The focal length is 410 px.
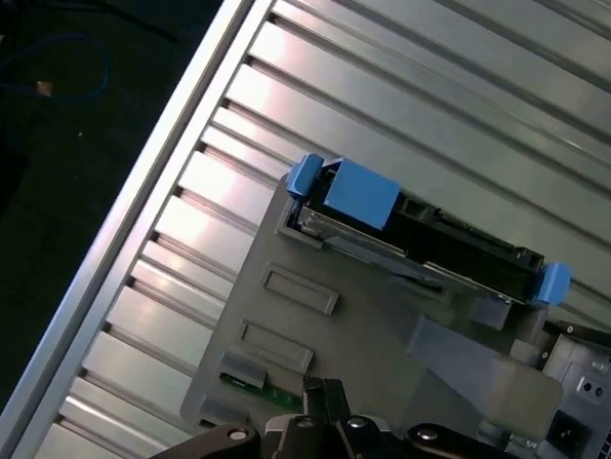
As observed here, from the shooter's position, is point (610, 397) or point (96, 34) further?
point (96, 34)

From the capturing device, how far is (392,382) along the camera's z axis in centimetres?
30.9

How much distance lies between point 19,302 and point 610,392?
129.4 centimetres

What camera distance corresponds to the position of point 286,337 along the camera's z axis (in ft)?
1.001

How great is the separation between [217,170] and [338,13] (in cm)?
16.1

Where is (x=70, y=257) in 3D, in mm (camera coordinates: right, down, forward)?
(-651, 77, 1102)

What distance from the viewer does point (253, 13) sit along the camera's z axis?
32.5 centimetres

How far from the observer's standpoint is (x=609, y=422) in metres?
0.258

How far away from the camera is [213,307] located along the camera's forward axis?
31.3 centimetres

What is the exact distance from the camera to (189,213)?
31.6cm

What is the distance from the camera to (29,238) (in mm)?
1101

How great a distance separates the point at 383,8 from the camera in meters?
0.330

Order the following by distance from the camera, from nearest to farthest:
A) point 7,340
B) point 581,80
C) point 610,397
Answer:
point 610,397 < point 581,80 < point 7,340

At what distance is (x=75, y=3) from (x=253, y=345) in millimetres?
1234

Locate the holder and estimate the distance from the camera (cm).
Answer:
(309,337), 30.6 cm

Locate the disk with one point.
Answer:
(451,249)

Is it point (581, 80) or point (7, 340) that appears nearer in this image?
point (581, 80)

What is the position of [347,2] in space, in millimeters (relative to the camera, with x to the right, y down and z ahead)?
(34, -184, 330)

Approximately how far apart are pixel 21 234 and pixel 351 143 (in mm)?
1136
